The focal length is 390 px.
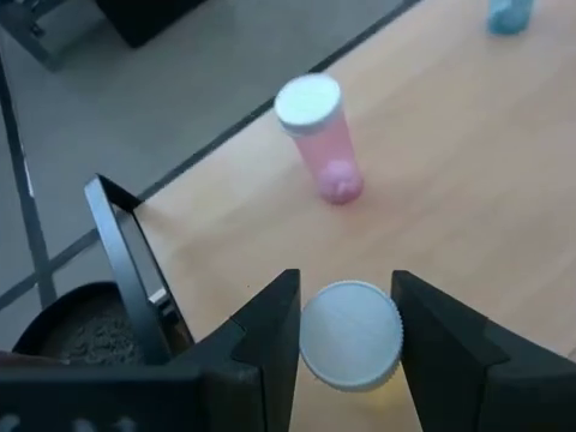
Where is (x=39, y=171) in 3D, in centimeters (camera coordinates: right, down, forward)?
(-129.7, -23.5, 209.9)

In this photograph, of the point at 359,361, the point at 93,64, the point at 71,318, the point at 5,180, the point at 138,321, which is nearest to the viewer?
the point at 359,361

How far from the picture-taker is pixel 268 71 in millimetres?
1855

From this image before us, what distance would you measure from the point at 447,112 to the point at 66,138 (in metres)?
2.357

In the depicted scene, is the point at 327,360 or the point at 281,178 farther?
the point at 281,178

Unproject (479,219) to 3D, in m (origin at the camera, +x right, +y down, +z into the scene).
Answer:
(0.086, 0.001, 0.168)

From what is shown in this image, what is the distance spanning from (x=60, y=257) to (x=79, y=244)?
0.098m

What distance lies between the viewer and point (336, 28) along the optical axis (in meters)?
1.841

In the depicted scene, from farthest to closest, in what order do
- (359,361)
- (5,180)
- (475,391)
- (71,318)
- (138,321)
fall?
1. (5,180)
2. (71,318)
3. (138,321)
4. (359,361)
5. (475,391)

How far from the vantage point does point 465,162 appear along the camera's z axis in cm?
18.4

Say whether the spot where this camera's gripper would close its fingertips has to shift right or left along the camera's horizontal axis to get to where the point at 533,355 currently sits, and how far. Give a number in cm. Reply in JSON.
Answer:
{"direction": "right", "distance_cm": 2.2}

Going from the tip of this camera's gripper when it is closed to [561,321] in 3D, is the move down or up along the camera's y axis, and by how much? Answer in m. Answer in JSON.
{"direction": "down", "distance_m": 0.020}

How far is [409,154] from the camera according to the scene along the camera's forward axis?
19.6 cm

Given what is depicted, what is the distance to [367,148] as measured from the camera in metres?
0.208

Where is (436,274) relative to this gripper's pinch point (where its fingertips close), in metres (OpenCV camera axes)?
(0.047, 0.005, 0.054)

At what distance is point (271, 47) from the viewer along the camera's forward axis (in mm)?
1930

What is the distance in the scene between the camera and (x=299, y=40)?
6.211 ft

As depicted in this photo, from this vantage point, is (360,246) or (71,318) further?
(71,318)

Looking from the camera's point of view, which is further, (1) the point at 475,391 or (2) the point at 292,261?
(2) the point at 292,261

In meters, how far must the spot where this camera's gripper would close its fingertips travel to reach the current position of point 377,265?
0.069

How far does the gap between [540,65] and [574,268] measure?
0.114 metres

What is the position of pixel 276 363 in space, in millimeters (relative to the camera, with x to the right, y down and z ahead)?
(-2, 27, 72)

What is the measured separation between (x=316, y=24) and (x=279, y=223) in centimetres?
195.1

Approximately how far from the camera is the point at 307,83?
155mm

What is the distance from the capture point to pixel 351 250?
182 mm

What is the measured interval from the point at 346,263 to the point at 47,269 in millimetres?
1880
